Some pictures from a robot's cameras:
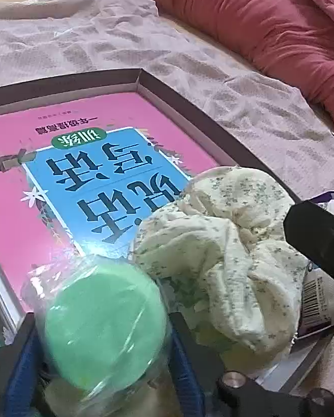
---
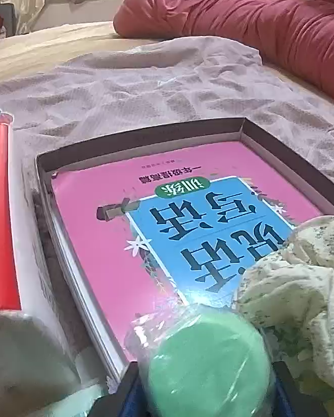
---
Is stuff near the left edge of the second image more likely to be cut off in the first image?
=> yes
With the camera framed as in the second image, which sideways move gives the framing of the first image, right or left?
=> right
